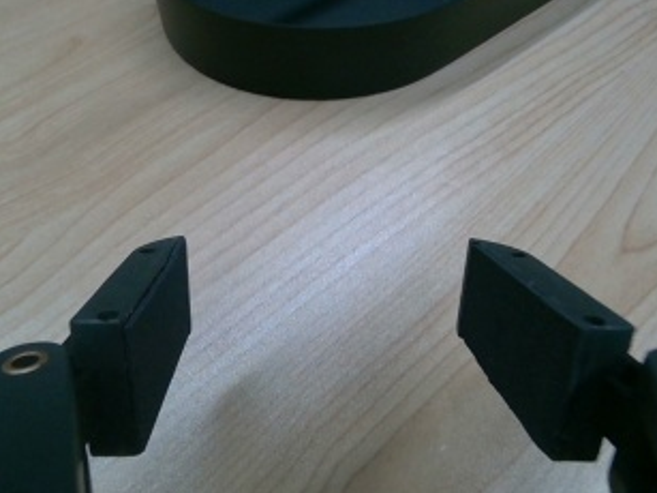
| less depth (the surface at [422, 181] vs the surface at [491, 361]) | surface at [491, 361] |
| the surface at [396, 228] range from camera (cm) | 15.1 |
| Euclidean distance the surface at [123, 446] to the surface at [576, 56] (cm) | 21.9 |
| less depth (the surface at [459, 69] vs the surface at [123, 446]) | surface at [123, 446] |
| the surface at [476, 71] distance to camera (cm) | 19.6 |
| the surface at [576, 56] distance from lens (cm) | 20.3 |
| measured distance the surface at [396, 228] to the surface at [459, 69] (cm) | 8.7 |
